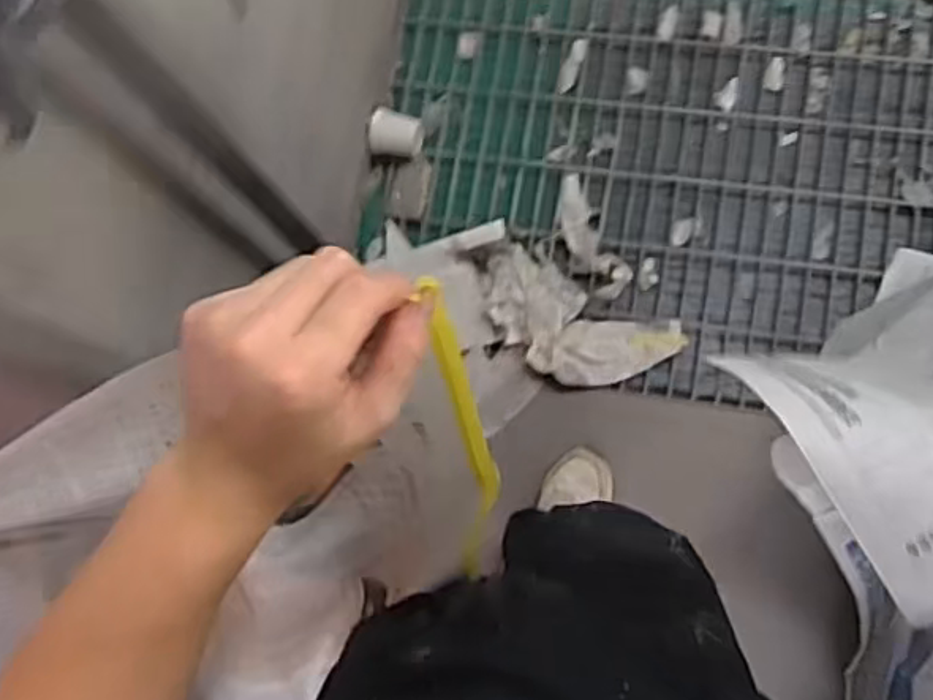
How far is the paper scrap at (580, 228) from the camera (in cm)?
157.6
